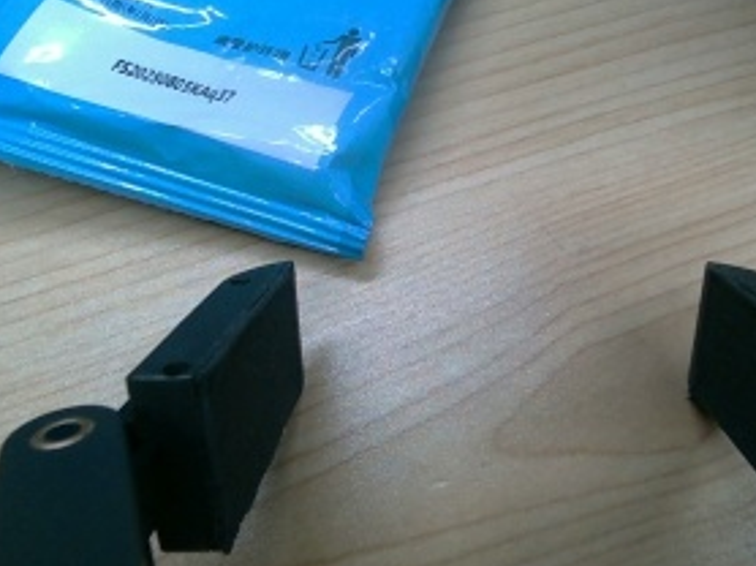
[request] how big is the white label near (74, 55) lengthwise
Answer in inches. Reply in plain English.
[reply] The physical length of the white label near (74, 55) comes to roughly 2.7 in.
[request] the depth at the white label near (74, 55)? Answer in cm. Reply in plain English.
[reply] The camera sees the white label near (74, 55) at a depth of 11.7 cm.
